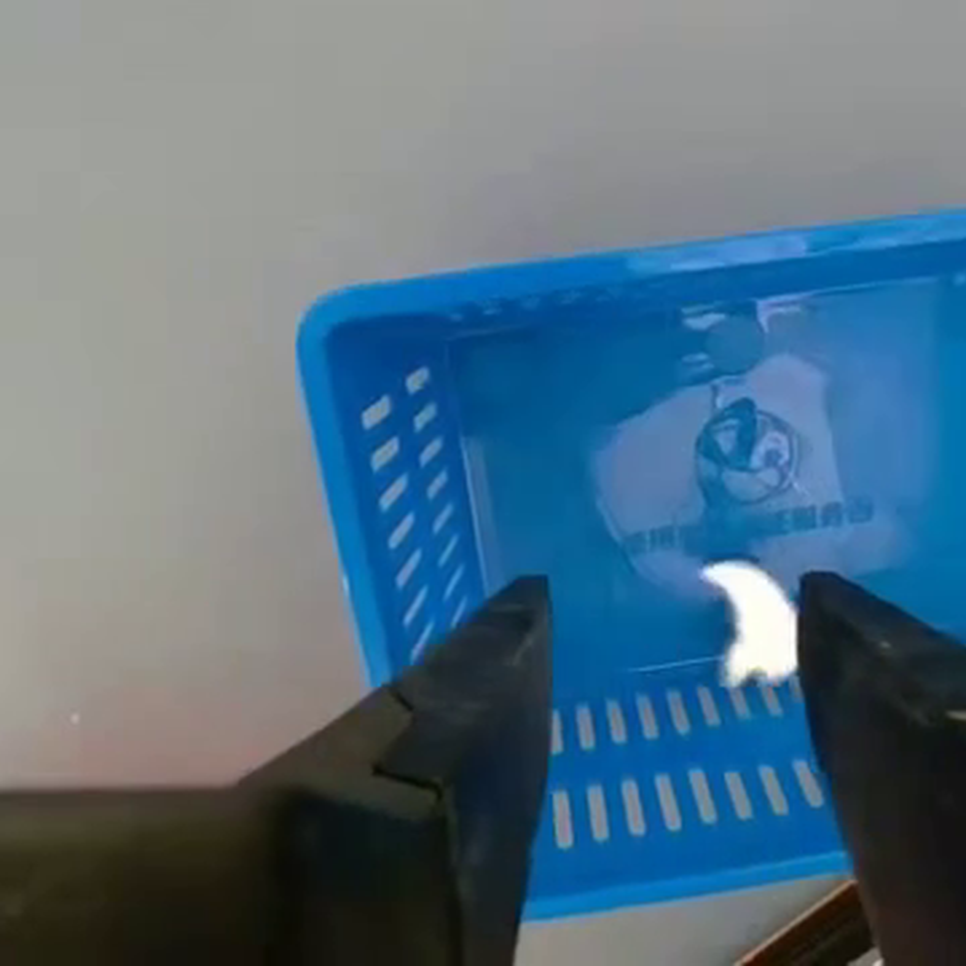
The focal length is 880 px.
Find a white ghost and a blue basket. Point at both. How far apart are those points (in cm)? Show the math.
White ghost: at (766, 615), depth ≈ 19.8 cm
Blue basket: at (937, 403), depth ≈ 19.3 cm
Offset across the image ≈ 6.0 cm
Depth offset = 19.8 - 19.3 = 0.5 cm
Distance = √(offset across the image² + depth offset²) = √(6.0² + 0.5²) = 6.0 cm
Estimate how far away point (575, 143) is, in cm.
17.1
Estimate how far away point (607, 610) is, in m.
0.200
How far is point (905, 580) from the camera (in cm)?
20.4
